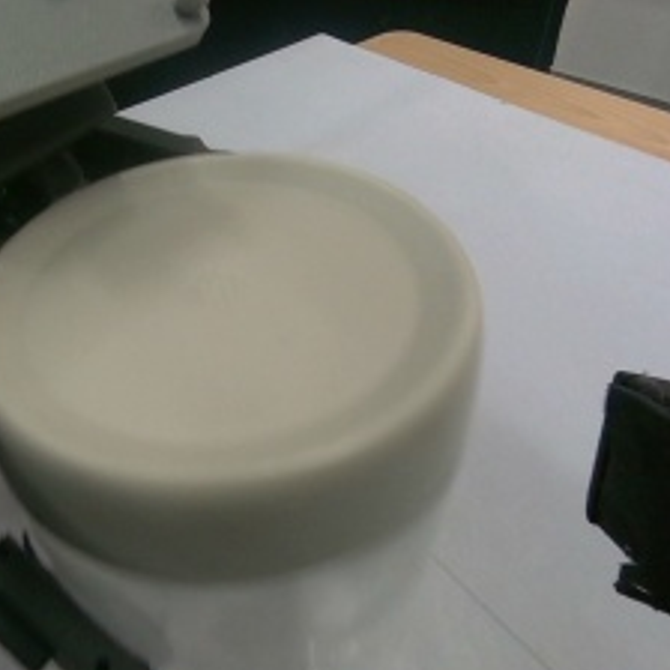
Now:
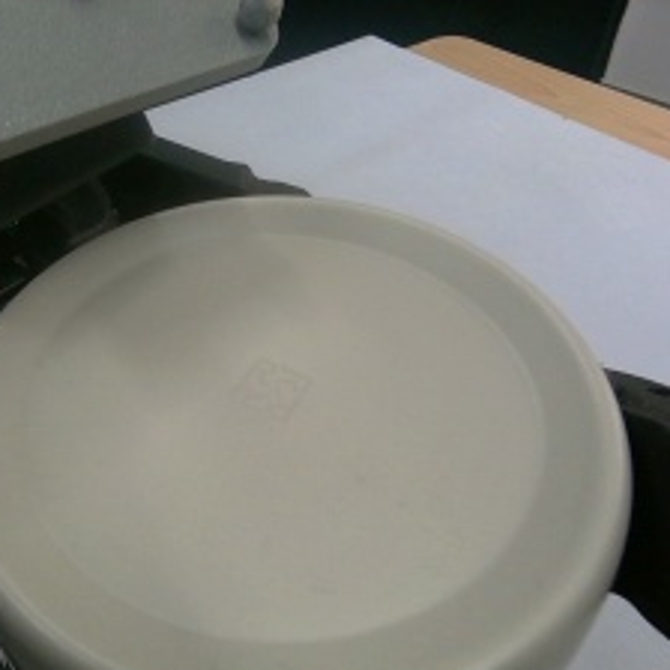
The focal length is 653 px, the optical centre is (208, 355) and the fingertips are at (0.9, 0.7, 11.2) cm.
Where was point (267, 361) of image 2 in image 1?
[214, 272]
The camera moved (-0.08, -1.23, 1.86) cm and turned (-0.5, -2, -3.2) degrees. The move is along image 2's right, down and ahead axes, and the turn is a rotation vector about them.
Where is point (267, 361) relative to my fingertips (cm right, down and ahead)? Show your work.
Same point in image 1: (214, 272)
Lens distortion: small
With the camera's turn undone = (214, 272) rotated by (0.5, 2, 3.2) degrees = (242, 267)
Shift in y = 267 - 361 = -94 px
Pixels from centre = 267 - 355 = -88 px
Depth = (focal length · move down - pixels from centre · move ahead) / shift = (653 · (-1.23) - (-88) · 1.86) / (-94) = (-803.19 - (-163.68)) / (-94) = -639.51 / (-94) = 6.8 cm
Right of the camera = (x - centre x) · depth / focal length = (267 - 208) · 6.8 / 653 = 0.6 cm
Down from the camera = (y - centre y) · depth / focal length = (361 - 355) · 6.8 / 653 = 0.1 cm
Offset = (right, down, depth) - fingertips = (0.6, 0.1, 6.8) - (0.9, 0.7, 11.2) = (-0.3, -0.6, -4.4) cm
Is that point where the fingertips would close? no
